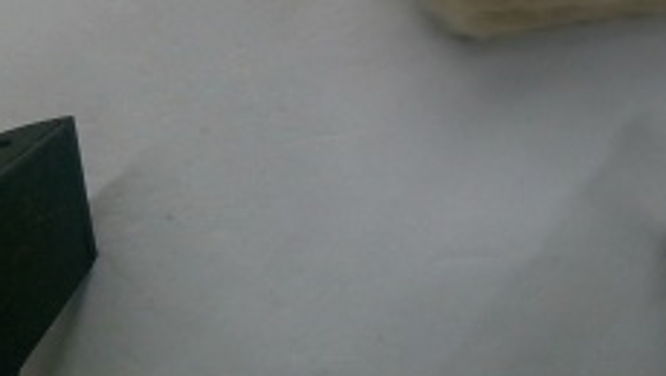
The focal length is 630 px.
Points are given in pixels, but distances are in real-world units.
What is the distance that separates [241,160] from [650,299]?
2.66 inches

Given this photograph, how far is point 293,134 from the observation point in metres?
0.106

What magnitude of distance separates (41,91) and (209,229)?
4.0 cm

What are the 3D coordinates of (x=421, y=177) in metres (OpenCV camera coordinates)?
(0.015, -0.002, 0.103)

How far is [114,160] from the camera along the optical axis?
104 mm

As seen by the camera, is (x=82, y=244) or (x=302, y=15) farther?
(x=302, y=15)

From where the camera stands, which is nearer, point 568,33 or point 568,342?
point 568,342

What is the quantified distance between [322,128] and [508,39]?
0.127 ft

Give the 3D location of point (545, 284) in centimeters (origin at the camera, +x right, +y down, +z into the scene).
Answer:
(3.3, 1.5, 9.6)

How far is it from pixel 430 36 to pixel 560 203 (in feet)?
0.124

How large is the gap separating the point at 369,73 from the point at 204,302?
4.8 centimetres

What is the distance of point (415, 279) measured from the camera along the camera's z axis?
0.317 ft

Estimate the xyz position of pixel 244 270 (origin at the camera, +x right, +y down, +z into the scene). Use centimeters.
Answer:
(-1.3, 1.2, 9.7)

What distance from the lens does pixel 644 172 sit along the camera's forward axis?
103 mm

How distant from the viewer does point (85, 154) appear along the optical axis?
4.09 inches

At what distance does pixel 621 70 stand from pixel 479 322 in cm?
5.4

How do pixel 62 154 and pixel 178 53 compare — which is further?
pixel 178 53

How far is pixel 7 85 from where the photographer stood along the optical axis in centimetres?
10.9

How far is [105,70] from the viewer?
0.110 metres

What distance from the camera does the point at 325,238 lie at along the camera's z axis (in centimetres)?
9.9

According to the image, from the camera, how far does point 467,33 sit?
0.110 metres
